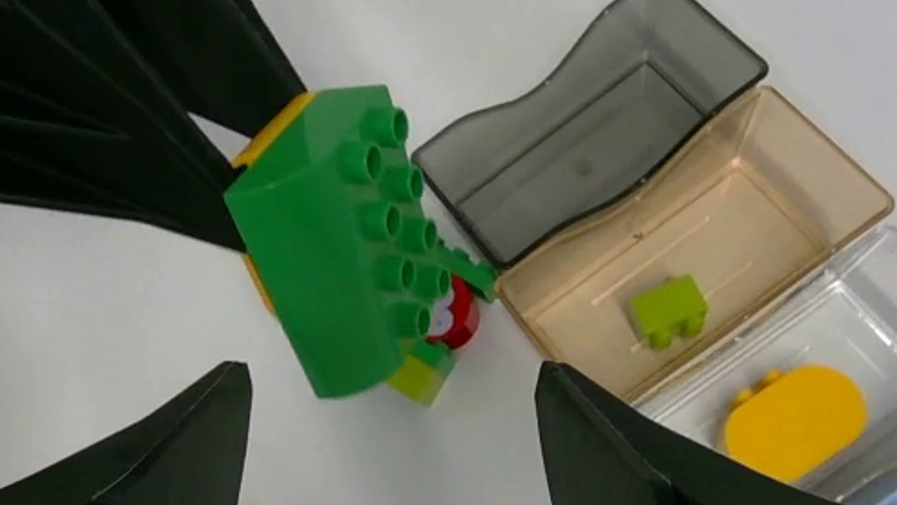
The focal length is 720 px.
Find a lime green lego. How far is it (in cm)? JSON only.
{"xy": [673, 307], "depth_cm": 34.2}
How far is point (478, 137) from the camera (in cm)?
38.6
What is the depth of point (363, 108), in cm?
16.6
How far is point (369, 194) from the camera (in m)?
0.16
